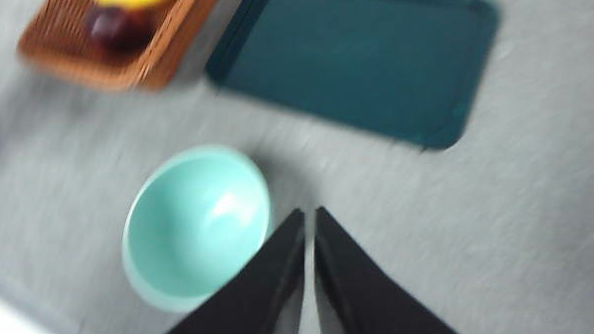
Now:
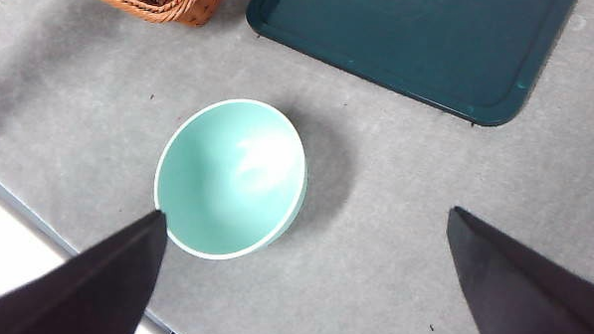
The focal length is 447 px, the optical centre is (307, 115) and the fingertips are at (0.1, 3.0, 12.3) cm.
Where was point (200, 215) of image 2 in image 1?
[171, 266]
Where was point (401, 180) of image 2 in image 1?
[363, 211]
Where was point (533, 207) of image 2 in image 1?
[487, 221]
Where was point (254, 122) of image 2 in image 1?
[218, 173]
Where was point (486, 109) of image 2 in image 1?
[431, 136]
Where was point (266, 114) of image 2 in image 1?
[229, 164]
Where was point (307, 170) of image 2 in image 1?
[272, 212]
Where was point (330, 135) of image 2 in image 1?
[294, 176]
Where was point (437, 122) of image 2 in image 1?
[390, 153]
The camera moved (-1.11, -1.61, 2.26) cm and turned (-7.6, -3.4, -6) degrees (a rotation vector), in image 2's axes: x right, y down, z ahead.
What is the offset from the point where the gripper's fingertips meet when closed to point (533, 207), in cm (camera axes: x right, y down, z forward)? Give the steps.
In image 1: (487, 221)
Lens distortion: small
With the camera's turn undone = (487, 221) rotated by (7.6, 3.4, 6) degrees = (504, 181)
Parallax in x = 504 − 533 = -29 px
Pixels from centre = 504 − 307 = 197 px
Depth = (focal length × move right − pixels from centre × move ahead) ÷ parallax = (447 × (-1.11) − 197 × 2.26) ÷ (-29) = (-496.17 − 445.22) ÷ (-29) = -941.39 ÷ (-29) = 32.5 cm
Right of the camera ≈ 16.2 cm
Down from the camera ≈ 6.6 cm
From the fingertips = (right, down, depth) − fingertips = (16.2, 6.6, 32.5) − (0.1, 3.0, 12.3) = (16.1, 3.6, 20.2) cm
Between the fingers? no
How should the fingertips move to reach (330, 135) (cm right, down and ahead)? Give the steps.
In image 1: (294, 176)
Lens distortion: small
With the camera's turn undone = (294, 176) rotated by (7.6, 3.4, 6) degrees = (317, 116)
Parallax in y = 116 − 135 = -19 px
Pixels from centre = 116 − 115 = 1 px
Depth = (focal length × move down − pixels from centre × move ahead) ÷ parallax = (447 × (-1.61) − 1 × 2.26) ÷ (-19) = (-719.67 − 2.26) ÷ (-19) = -721.93 ÷ (-19) = 38.0 cm
Right of the camera = (x − centre x) × depth ÷ focal length = (330 − 307) × 38.0 ÷ 447 = 2.0 cm
Down from the camera = (y − centre y) × depth ÷ focal length = (135 − 115) × 38.0 ÷ 447 = 1.7 cm
From the fingertips = (right, down, depth) − fingertips = (2.0, 1.7, 38.0) − (0.1, 3.0, 12.3) = (1.9, -1.3, 25.7) cm
Between the fingers? no
